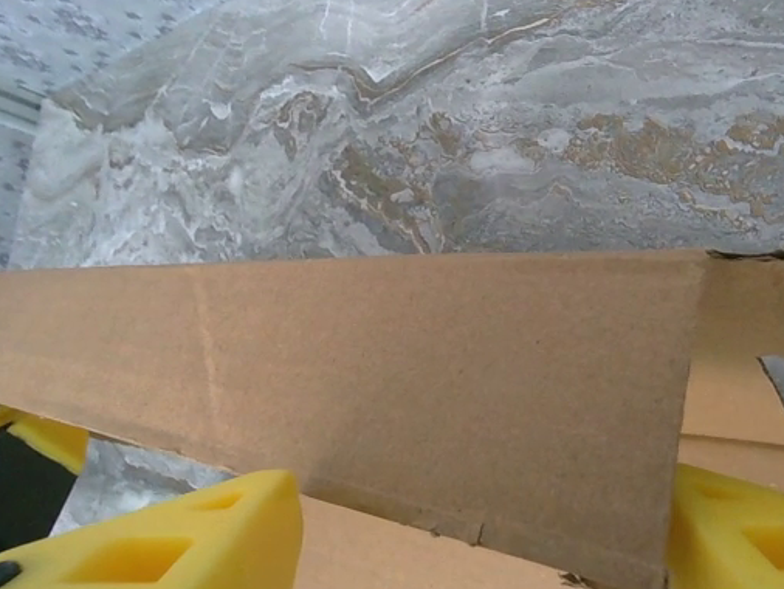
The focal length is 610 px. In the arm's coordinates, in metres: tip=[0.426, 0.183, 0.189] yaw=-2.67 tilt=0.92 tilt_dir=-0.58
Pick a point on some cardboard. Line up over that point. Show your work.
Cardboard: pixel (490, 400)
Going straight down, the gripper lands at: (466, 494)
Offset right in the picture ≈ 0.008 m
Offset up in the picture ≈ 0.013 m
Picture right, in the arm's axes = (cos(yaw), sin(yaw)) = (cos(-2.67), sin(-2.67)) = (-0.891, -0.454)
Picture up, in the arm's axes = (-sin(yaw), cos(yaw)) = (0.454, -0.891)
Move = offset right × picture right + offset up × picture up = 0.008 × (-0.891, -0.454) + 0.013 × (0.454, -0.891) = (-0.001, -0.015) m
Target = tip + move = (0.426, 0.183) + (-0.001, -0.015) = (0.425, 0.168) m
Distance to move = √((-0.001)² + (-0.015)²) = 0.015 m
Already lined up (within 0.02 m)? 0.015 < 0.02, so yes
